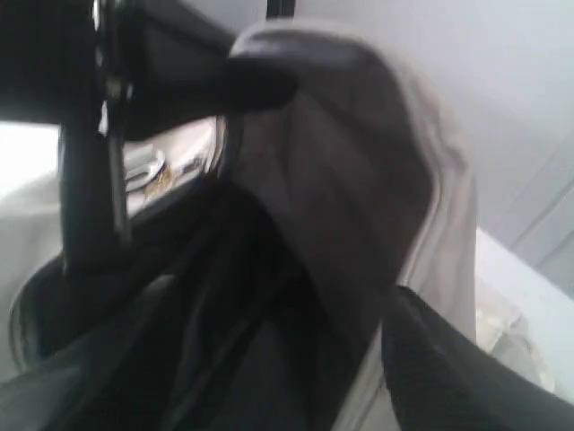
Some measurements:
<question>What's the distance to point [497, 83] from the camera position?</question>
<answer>60.4 centimeters</answer>
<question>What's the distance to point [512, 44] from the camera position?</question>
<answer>57.0 centimeters</answer>
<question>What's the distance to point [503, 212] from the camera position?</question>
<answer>58.3 centimeters</answer>
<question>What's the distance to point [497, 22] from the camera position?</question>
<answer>57.8 centimeters</answer>
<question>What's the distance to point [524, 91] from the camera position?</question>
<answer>57.5 centimeters</answer>
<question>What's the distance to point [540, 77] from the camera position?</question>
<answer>55.3 centimeters</answer>
